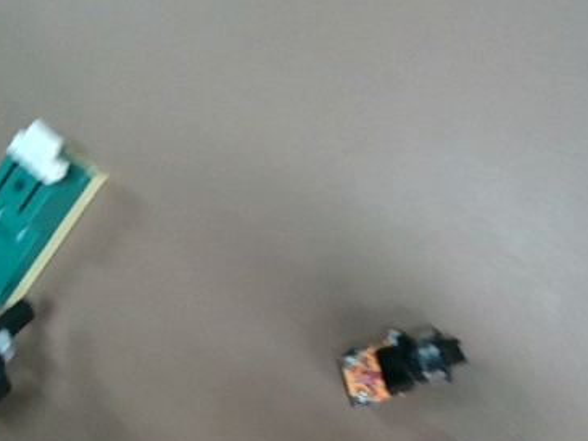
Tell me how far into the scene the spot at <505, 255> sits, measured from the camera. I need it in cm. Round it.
40 cm

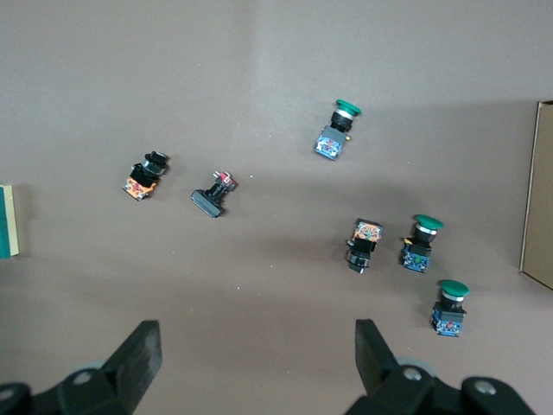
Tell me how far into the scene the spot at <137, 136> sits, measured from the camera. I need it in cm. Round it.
51 cm

